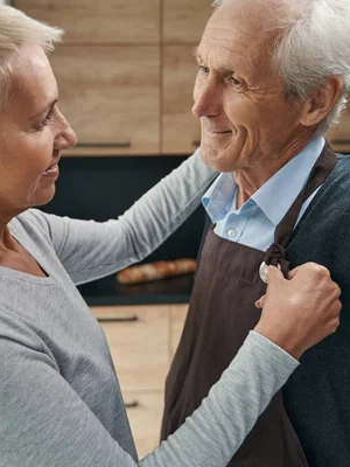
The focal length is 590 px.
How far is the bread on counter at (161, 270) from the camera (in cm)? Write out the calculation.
Opposite edges: (116, 277), (196, 264)
True size ≈ 35.0 cm
Size in pixels = √((196 − 116)² + (277 − 264)²) = 81 px
Distance from the camera = focal length × true size ÷ size in pixels = 590 × 35.0 ÷ 81 = 254.9 cm
